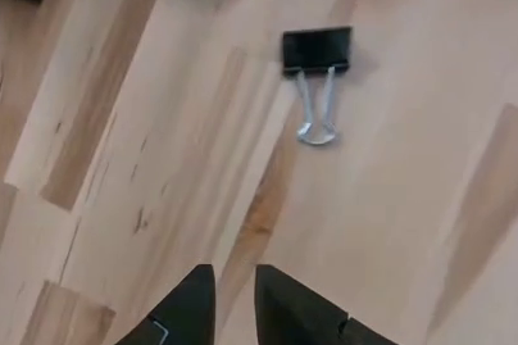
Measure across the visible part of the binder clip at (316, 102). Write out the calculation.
Real size ≈ 5.7 cm
Edge pixels: (316, 30), (316, 145)
Size in the image = 145 - 30 = 115 px
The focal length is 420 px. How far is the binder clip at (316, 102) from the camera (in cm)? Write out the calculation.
Distance from the camera = focal length · real size / size in the image = 420 · 5.7 / 115 = 20.8 cm
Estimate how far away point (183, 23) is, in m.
0.218
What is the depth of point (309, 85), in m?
0.209
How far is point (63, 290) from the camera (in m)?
0.226
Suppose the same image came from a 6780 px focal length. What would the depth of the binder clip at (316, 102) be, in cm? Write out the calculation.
Distance from the camera = focal length · real size / size in the image = 6780 · 5.7 / 115 = 336.1 cm
